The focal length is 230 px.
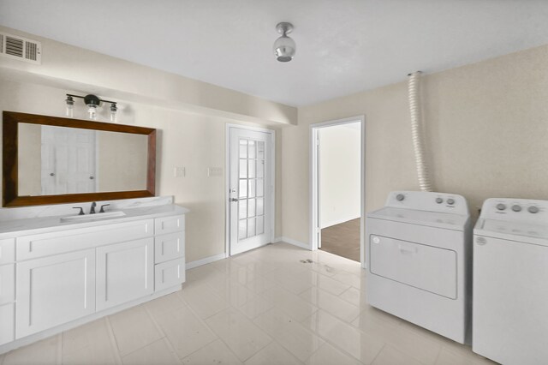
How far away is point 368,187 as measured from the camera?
3068 millimetres

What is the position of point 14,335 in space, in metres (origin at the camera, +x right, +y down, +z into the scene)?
(-1.86, 1.09, 1.68)

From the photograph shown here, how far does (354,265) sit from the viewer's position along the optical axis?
3236 mm

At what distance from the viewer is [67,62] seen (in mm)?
1963

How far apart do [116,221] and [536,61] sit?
12.6 feet

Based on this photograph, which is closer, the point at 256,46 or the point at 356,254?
the point at 256,46

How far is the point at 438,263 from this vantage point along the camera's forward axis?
183 centimetres

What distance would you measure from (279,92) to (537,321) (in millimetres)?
3094

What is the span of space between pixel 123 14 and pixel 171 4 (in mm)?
371

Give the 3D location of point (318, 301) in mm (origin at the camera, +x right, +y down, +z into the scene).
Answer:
(445, 1196, 2367)

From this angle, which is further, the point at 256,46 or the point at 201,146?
the point at 201,146

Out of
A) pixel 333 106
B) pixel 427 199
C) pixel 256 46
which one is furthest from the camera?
pixel 333 106

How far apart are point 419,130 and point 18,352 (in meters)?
3.90

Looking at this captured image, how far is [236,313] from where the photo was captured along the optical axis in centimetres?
216

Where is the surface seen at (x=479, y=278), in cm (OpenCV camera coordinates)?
(145, 67, 165)

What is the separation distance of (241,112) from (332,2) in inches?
71.8

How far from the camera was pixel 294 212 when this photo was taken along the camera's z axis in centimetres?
403

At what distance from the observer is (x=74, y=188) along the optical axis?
89.8 inches

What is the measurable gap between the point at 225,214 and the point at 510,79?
11.2 feet

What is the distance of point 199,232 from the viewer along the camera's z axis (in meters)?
3.18

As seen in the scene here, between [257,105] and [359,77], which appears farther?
[257,105]

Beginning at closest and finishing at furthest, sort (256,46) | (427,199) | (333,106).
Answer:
(256,46), (427,199), (333,106)

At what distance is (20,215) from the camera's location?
80.0 inches
